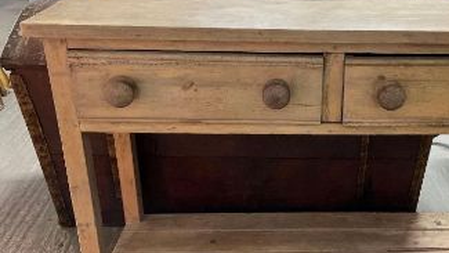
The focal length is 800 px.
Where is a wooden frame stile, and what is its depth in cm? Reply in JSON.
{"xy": [79, 183], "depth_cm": 198.2}
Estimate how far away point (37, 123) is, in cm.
236.3
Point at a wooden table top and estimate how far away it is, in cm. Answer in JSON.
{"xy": [321, 15], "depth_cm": 192.8}
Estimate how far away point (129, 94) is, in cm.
184.0
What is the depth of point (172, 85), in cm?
186.1
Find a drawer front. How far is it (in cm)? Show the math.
Pixel: (198, 87)
Opposite edges: (73, 85), (319, 90)
Span in pixels = √((319 − 73)² + (90 − 85)²) = 246 px
True span ≈ 57.5 cm
Depth = focal length × true span ÷ span in pixels = 800 × 57.5 ÷ 246 = 187.0 cm
